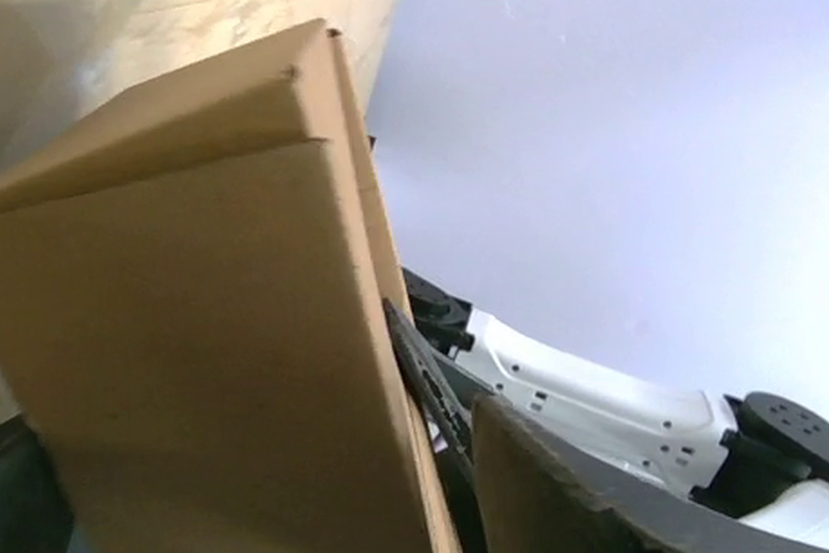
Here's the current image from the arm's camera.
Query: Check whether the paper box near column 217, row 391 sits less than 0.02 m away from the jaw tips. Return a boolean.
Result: false
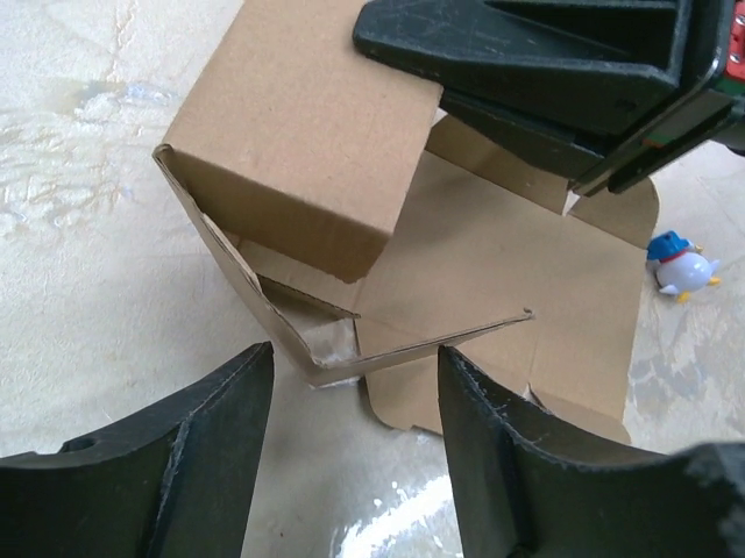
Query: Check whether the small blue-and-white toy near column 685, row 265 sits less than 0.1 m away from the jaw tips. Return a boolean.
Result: false
